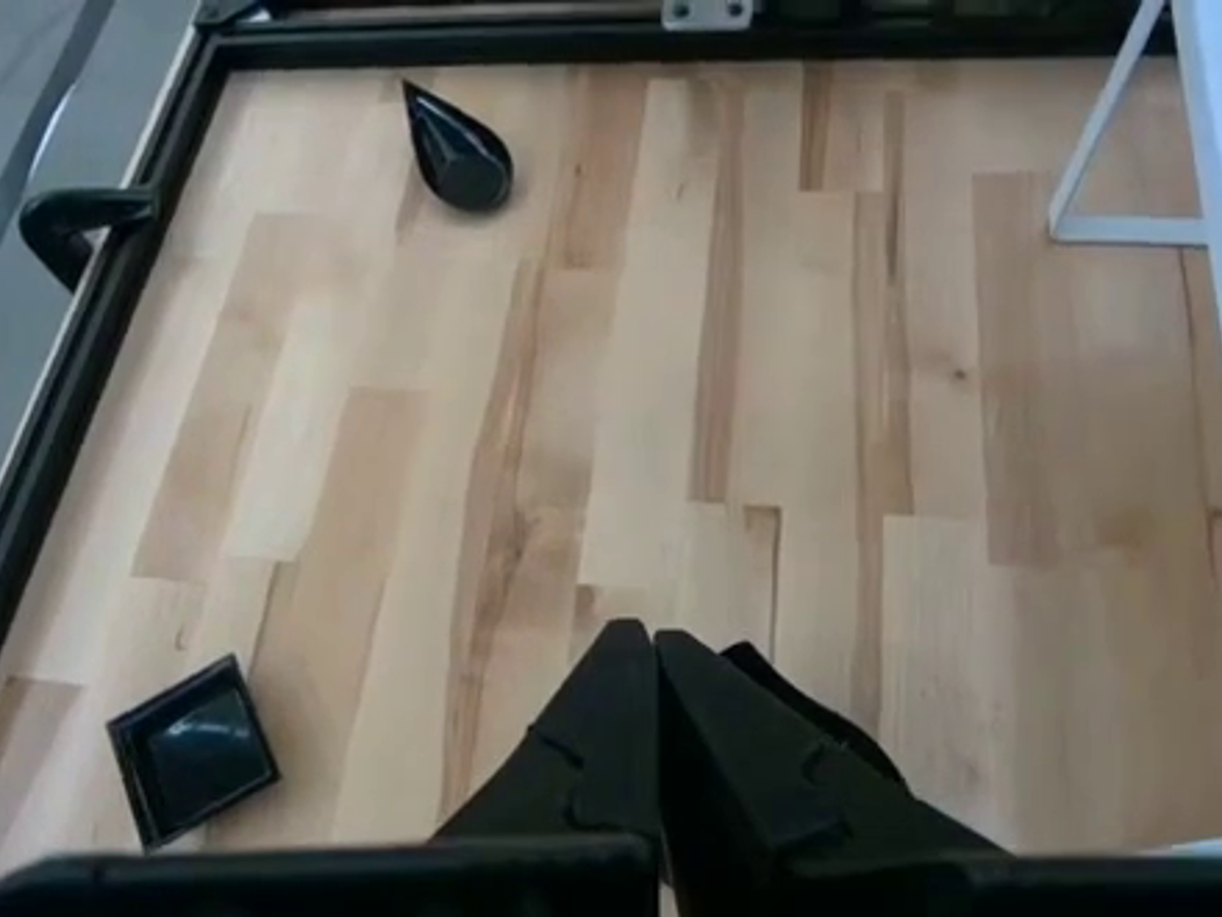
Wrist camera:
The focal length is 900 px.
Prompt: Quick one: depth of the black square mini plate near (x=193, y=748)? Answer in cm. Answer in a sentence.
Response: The distance between the lens and the black square mini plate near (x=193, y=748) is 38.3 cm.

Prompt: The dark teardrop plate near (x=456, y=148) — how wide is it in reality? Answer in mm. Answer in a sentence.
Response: The dark teardrop plate near (x=456, y=148) is roughly 46 mm across.

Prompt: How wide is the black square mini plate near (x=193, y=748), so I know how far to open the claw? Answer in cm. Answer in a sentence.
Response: In reality, the black square mini plate near (x=193, y=748) is 5.9 cm wide.

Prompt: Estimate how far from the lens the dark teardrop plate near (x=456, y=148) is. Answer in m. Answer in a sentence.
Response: The camera is separated from the dark teardrop plate near (x=456, y=148) by 0.496 m.

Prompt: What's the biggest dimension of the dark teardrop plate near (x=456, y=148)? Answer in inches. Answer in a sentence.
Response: In the real world, the longest dimension of the dark teardrop plate near (x=456, y=148) is about 2.7 in.

